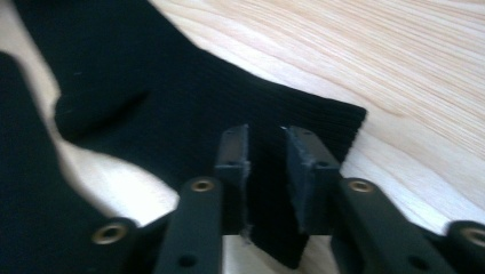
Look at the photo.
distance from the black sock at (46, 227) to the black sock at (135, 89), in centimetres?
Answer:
8.0 cm
